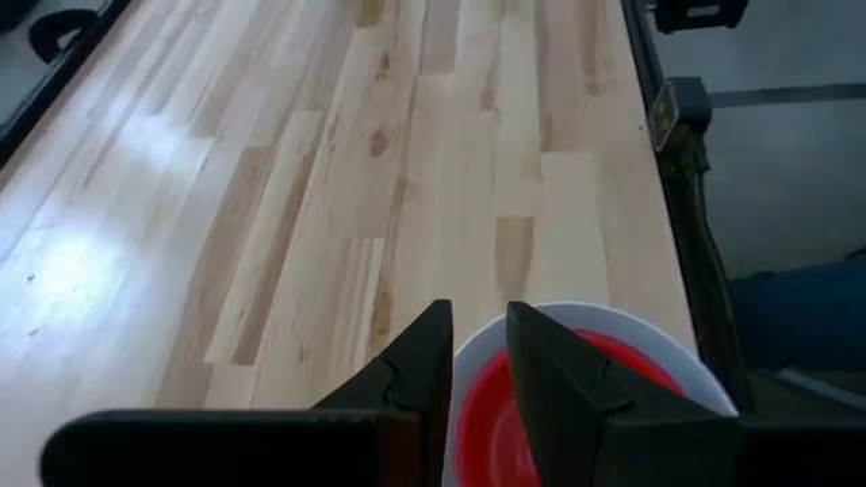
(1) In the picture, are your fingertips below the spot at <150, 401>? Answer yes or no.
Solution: No.
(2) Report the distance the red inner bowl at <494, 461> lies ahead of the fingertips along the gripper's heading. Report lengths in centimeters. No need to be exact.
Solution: 8
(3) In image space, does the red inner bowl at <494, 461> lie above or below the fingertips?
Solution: Below.
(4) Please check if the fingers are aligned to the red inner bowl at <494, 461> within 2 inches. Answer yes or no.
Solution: No.
